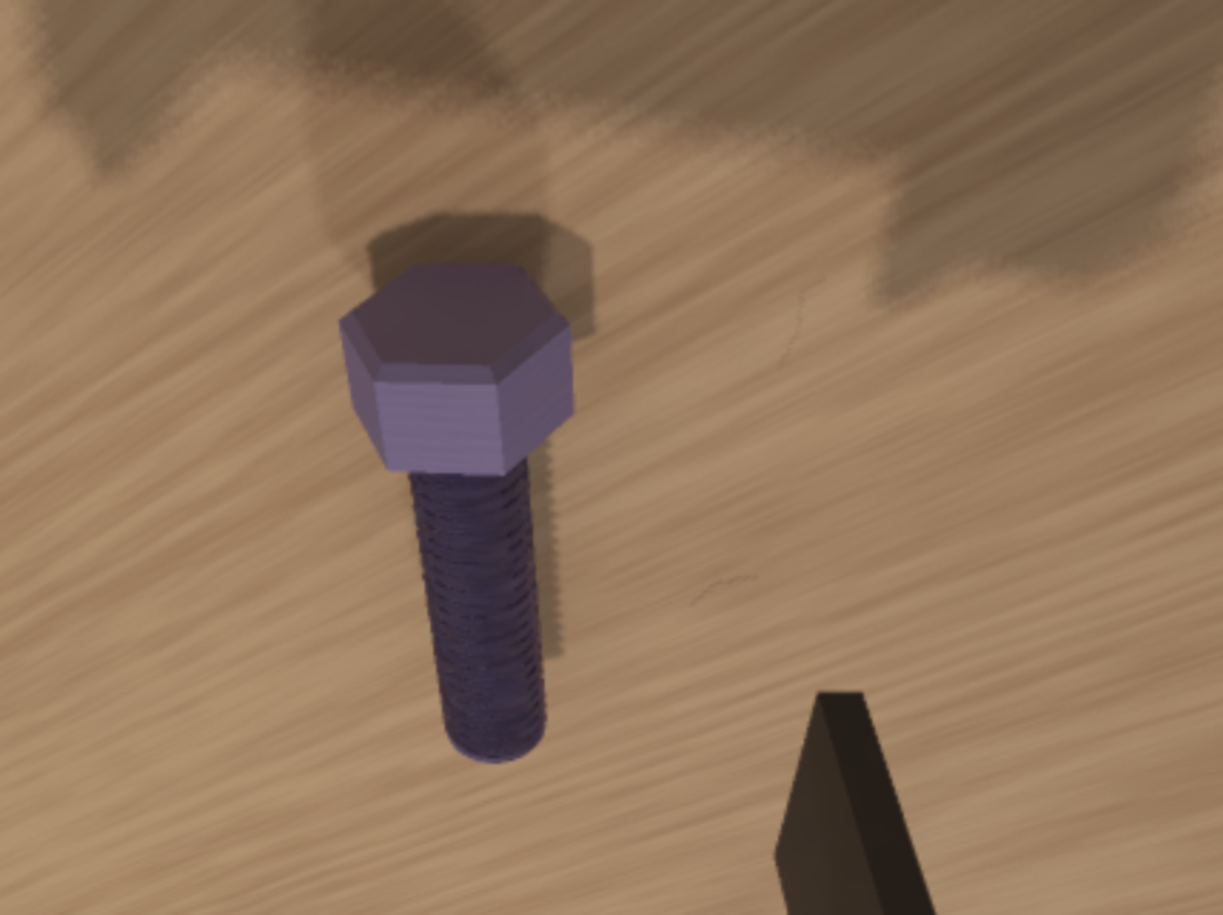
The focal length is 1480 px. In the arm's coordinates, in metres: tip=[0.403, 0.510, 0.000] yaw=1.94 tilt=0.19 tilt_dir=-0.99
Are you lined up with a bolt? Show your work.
Bolt: pixel (457, 411)
Where the gripper would land: (390, 421)
Offset right in the picture ~ 0.009 m
Offset up in the picture ~ 0.003 m
Picture right, in the arm's axes = (cos(yaw), sin(yaw)) = (cos(1.94), sin(1.94)) = (-0.361, 0.933)
Picture up, in the arm's axes = (-sin(yaw), cos(yaw)) = (-0.933, -0.361)
Move = offset right * picture right + offset up * picture up = 0.009 * (-0.361, 0.933) + 0.003 * (-0.933, -0.361) = (-0.006, 0.007) m
New position = tip + move = (0.403, 0.510) + (-0.006, 0.007) = (0.397, 0.517) m
Distance to move = sqrt((-0.006)**2 + 0.007**2) = 0.009 m
Lined up (within 0.02 m)? 0.009 < 0.02, so yes
